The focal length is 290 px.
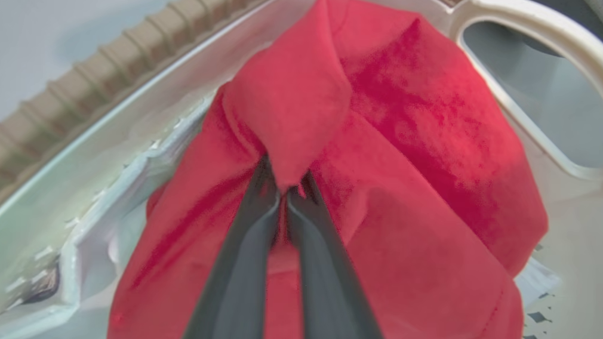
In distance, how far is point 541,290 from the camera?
0.18 meters

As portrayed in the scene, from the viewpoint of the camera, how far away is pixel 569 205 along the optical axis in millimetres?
161

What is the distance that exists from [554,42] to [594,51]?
0.01 m

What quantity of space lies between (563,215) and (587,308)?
0.05 metres

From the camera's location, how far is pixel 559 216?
6.62 inches

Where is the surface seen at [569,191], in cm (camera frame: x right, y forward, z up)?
(13.7, 15.7, -1.1)

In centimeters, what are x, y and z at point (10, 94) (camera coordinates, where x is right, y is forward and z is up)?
(-19.7, 17.1, 5.0)

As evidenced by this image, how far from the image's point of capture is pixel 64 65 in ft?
0.61

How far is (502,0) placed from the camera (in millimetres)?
112

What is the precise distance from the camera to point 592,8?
0.24 m

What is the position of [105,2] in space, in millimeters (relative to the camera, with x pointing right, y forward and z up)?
(-151, 200, 129)

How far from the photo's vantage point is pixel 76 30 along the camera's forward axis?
191 millimetres

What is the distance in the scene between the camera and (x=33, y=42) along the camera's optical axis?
0.587 feet

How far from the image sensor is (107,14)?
200mm

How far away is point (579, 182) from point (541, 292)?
2.91 inches
